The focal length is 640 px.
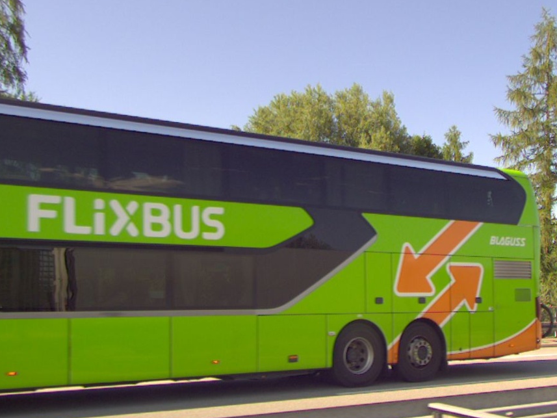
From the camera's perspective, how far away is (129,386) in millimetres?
10255

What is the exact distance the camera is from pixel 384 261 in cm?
1096

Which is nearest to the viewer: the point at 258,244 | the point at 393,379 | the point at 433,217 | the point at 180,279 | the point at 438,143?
the point at 180,279

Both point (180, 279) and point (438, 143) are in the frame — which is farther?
point (438, 143)

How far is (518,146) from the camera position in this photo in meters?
32.3

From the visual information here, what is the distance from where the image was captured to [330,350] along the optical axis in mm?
10252

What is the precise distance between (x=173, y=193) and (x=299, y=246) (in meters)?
2.25

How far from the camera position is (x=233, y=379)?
10.9 metres

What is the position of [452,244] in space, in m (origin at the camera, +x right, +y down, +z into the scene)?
(3.25, 0.63, 11.78)

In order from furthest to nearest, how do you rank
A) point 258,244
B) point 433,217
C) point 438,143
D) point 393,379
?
1. point 438,143
2. point 433,217
3. point 393,379
4. point 258,244

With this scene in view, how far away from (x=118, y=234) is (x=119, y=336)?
53.0 inches

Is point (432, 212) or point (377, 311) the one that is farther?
point (432, 212)

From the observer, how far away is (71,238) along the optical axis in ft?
28.4

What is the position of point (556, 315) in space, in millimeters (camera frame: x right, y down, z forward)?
(5816, 2128, 12925)

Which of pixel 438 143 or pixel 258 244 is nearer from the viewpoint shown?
pixel 258 244

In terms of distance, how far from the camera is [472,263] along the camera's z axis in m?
12.0

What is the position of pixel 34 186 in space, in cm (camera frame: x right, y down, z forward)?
(-315, -26, 853)

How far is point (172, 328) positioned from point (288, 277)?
6.70 ft

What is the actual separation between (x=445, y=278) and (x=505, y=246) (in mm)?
1701

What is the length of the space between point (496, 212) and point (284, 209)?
4.72m

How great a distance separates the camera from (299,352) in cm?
1001

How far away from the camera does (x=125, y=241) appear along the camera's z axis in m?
9.04

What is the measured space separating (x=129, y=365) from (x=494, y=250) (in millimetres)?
7320
